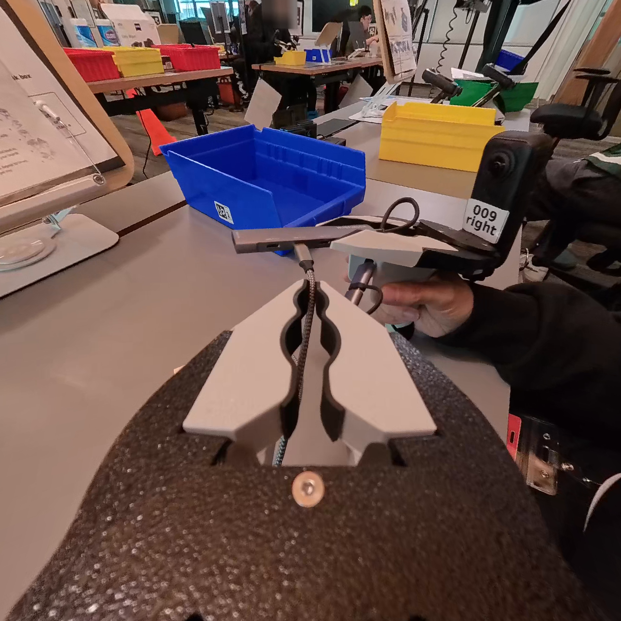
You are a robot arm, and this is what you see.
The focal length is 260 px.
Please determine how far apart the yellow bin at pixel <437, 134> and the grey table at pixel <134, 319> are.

75.7 cm

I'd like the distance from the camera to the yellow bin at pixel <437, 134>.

63.9 cm

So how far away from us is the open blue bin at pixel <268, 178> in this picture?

58.7 cm

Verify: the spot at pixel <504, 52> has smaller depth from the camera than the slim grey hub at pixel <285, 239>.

Nope

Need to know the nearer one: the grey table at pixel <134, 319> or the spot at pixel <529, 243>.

The grey table at pixel <134, 319>

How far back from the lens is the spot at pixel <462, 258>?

18.8 cm

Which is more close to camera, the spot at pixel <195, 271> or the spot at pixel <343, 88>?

The spot at pixel <195, 271>

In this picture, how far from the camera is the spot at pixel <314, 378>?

26.2 cm

